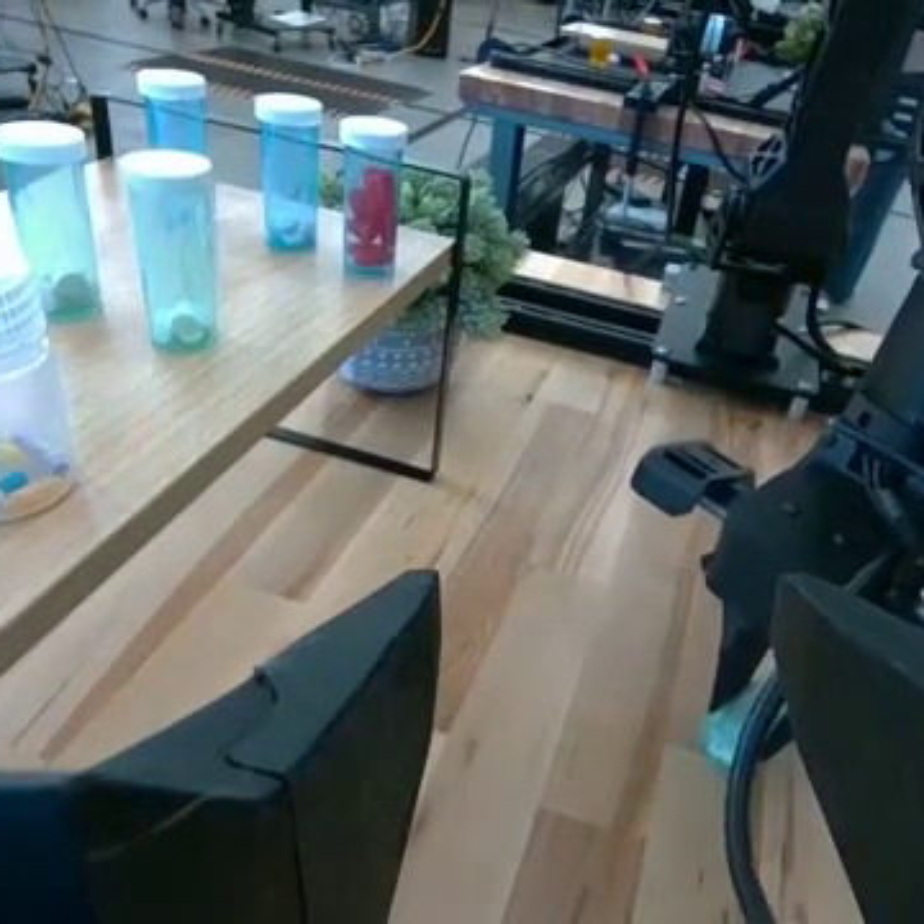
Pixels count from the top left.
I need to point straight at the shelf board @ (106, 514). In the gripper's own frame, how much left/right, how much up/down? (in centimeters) Left 12.4 centimeters and down 2.9 centimeters
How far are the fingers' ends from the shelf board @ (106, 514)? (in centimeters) Approximately 16.2 centimeters
